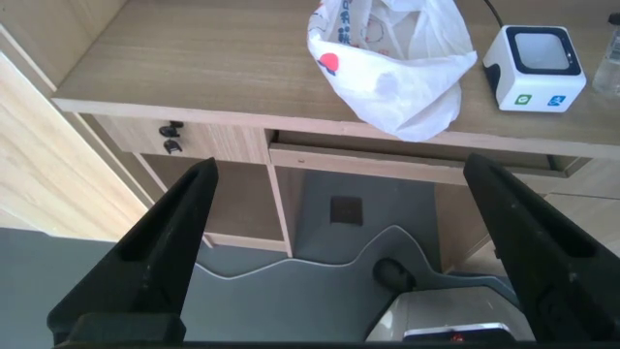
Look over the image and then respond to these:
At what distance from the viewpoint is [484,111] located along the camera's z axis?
46.4 centimetres

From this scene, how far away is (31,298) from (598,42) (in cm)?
155.5

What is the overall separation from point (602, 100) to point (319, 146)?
437 millimetres

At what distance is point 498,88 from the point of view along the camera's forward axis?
0.46 meters

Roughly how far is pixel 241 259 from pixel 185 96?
0.69 meters

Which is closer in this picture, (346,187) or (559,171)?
(559,171)

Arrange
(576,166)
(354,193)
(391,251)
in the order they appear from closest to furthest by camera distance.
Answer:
(576,166), (391,251), (354,193)

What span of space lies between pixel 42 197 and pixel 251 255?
0.57 meters

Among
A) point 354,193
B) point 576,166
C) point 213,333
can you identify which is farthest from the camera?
point 354,193

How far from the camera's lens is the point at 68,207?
806 millimetres

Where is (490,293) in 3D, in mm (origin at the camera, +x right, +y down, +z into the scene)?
(483, 291, 844)

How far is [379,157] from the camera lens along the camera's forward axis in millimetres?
544

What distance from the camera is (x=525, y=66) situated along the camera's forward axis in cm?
43.0

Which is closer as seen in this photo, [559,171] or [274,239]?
[559,171]

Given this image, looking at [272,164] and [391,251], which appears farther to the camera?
[391,251]

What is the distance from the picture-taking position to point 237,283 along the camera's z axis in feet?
3.31

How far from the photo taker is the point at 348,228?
109.8 cm

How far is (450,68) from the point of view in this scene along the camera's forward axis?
42.7 centimetres

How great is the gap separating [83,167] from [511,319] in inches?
39.77

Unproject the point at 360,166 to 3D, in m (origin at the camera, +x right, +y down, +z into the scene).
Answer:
(0.092, -0.029, 0.559)

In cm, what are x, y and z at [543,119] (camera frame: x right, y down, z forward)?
(33.9, -9.1, 45.6)

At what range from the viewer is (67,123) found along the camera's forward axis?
527mm

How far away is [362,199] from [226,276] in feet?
1.75
